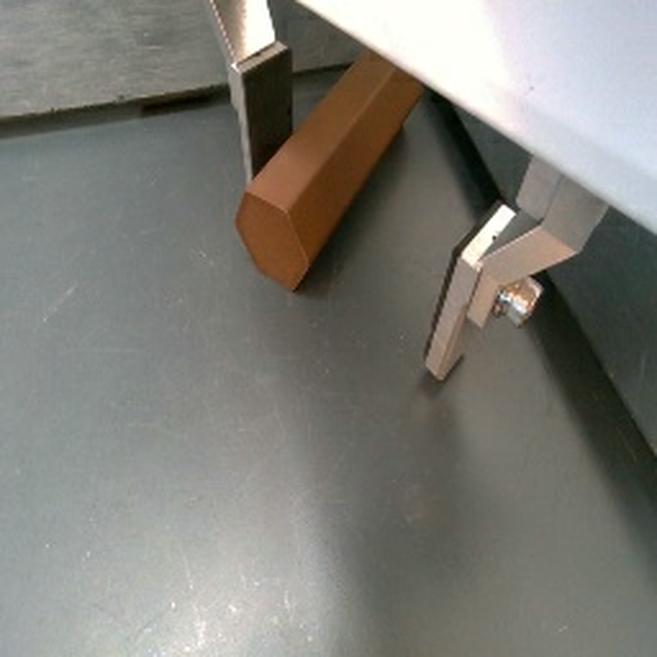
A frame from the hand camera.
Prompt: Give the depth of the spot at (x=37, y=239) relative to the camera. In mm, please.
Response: It's roughly 167 mm from the lens.

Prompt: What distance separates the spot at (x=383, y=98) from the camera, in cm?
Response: Roughly 16.4 cm from the viewpoint.

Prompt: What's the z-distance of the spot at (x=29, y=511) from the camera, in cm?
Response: Estimated at 11.5 cm.

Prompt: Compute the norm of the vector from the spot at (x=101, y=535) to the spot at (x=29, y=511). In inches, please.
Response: I get 0.9 in.

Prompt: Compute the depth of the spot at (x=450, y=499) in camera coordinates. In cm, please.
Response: 11.5 cm.

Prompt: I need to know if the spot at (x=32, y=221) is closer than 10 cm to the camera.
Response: no

